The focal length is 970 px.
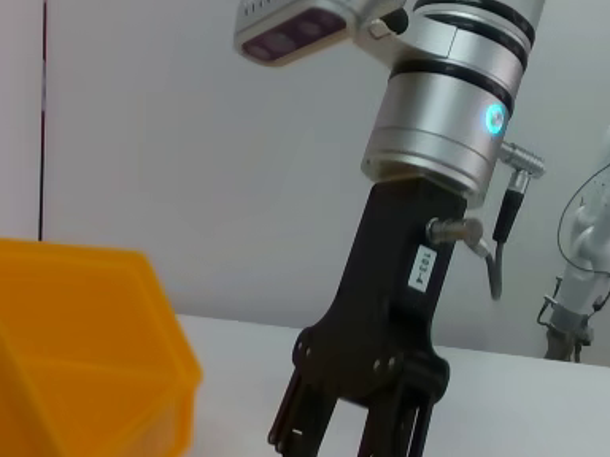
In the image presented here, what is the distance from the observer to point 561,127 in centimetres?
266.8

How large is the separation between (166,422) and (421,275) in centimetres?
14.1

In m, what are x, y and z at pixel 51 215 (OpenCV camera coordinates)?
(-0.226, -0.012, 0.867)

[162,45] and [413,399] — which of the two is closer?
[413,399]

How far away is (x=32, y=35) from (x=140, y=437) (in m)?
0.50

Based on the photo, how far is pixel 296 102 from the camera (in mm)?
818

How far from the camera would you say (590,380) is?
71.4cm

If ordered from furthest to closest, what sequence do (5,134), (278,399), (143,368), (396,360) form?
(5,134) > (278,399) > (143,368) > (396,360)

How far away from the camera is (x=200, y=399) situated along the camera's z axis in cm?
63.4

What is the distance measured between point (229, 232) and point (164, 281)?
0.07 metres

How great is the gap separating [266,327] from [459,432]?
0.23m

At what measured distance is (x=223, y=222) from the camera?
33.26 inches

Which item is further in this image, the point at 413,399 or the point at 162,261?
the point at 162,261

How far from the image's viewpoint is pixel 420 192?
0.44 metres

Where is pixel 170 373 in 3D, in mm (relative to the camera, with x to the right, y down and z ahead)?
(-67, 73, 491)

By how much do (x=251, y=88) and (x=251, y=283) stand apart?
171mm

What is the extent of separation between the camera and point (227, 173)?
0.84m

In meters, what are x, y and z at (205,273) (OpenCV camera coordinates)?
(-0.087, 0.040, 0.855)

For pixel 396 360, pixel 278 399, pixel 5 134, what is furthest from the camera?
pixel 5 134

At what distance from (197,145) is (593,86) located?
2.02 metres

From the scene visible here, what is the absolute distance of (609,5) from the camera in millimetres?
2578

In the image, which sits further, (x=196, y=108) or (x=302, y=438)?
(x=196, y=108)

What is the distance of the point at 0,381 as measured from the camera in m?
0.37
